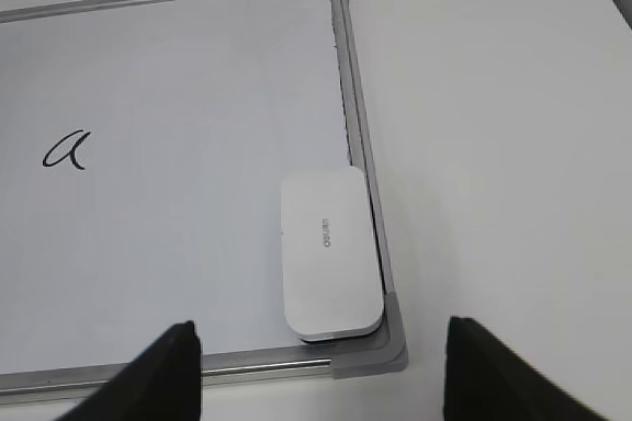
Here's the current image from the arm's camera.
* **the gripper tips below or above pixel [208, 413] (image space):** above
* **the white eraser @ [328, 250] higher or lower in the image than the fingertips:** higher
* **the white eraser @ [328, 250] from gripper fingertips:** 23.5 cm
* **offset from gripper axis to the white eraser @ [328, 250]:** right: 1.0 cm, then down: 7.8 cm
